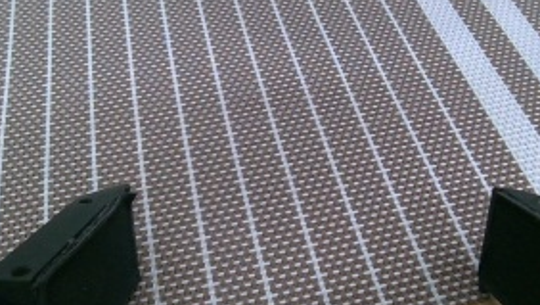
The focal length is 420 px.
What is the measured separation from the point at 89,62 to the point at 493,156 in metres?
0.126

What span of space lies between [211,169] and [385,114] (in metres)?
0.054

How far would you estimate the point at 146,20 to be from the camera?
0.475 feet

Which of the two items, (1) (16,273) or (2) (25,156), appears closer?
(1) (16,273)

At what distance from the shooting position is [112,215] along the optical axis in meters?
0.077

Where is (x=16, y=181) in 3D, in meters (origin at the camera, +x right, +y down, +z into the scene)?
(-0.068, 0.008, 0.111)

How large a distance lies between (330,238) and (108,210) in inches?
2.10

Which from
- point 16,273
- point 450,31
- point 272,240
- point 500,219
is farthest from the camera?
point 450,31

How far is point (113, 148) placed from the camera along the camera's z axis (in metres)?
0.117

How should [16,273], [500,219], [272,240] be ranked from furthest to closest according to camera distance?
[272,240] > [500,219] > [16,273]

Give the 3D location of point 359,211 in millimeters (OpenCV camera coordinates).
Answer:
(23, 15, 107)

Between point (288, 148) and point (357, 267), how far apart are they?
1.49 inches

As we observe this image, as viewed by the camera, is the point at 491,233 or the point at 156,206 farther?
the point at 156,206

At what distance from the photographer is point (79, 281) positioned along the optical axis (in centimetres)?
6.6

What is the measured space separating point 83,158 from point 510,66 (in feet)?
0.440

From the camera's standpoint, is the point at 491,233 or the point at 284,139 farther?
the point at 284,139

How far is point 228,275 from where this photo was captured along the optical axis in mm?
97

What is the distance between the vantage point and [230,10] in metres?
0.148

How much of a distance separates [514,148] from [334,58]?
60 mm

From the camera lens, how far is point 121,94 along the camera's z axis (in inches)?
5.01

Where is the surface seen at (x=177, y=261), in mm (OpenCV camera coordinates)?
(-23, 27, 99)

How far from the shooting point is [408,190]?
0.362 ft

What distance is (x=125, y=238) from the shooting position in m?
0.081
